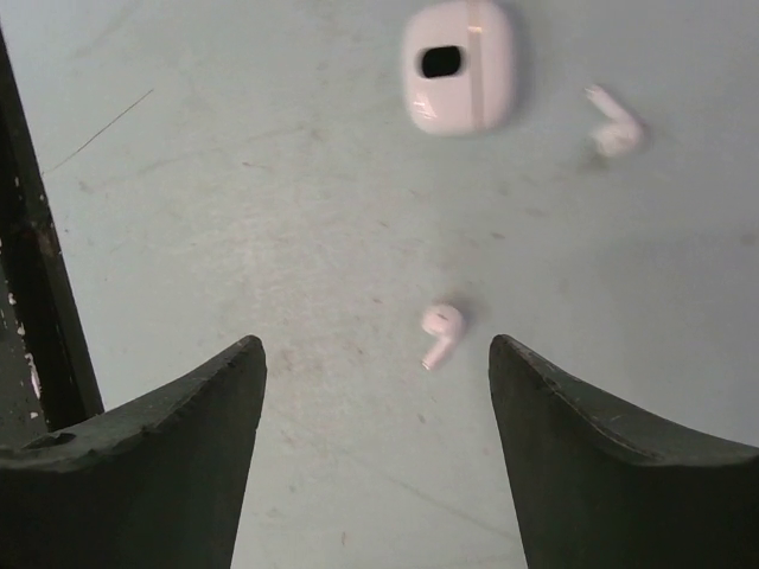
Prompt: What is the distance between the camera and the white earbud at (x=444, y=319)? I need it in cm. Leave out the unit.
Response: 22.6

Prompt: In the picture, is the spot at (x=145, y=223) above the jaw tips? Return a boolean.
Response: True

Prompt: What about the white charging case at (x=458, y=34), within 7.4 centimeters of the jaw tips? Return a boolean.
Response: False

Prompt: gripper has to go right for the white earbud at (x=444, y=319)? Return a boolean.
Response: True

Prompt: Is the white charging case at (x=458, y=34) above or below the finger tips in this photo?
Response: Above

